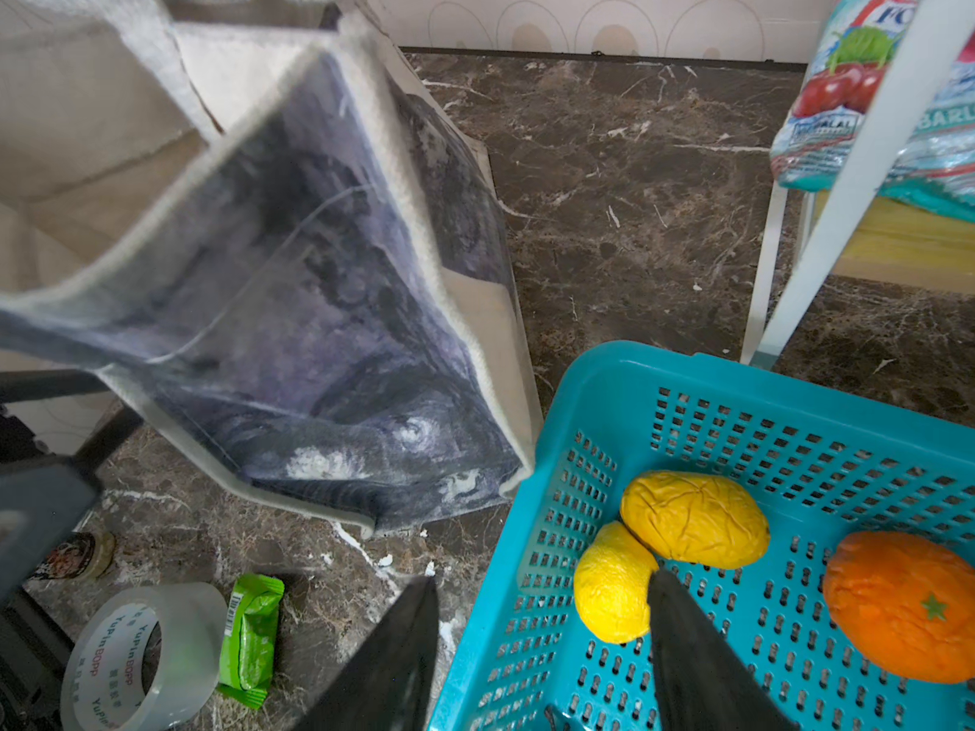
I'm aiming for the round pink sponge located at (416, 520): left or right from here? can't see any round pink sponge
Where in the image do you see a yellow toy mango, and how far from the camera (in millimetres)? (693, 518), 229 mm
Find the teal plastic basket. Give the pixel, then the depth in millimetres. (782, 391), 195 mm
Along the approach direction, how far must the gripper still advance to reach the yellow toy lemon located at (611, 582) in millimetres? 91 mm
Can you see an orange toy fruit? yes
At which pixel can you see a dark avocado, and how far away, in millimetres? not in this picture
